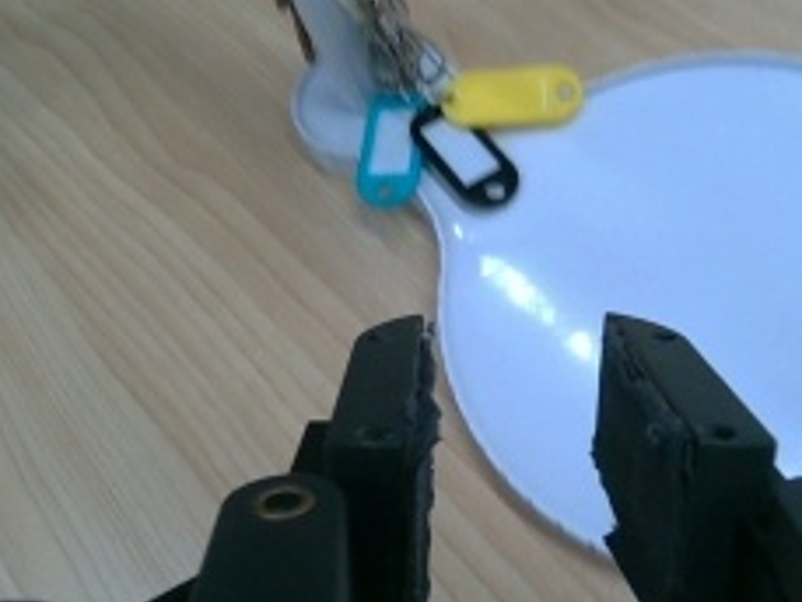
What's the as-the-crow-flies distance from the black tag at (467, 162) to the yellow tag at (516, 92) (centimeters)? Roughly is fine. About 3 cm, straight-line.
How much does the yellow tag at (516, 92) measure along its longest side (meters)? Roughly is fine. Roughly 0.05 m at its longest.
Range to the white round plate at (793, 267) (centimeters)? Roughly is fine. It's about 22 cm away.
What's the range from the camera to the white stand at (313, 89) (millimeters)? 286 mm or so.
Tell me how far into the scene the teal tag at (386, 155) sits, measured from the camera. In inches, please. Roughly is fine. 10 in from the camera.
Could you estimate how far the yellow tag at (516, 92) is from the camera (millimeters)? Around 258 mm.
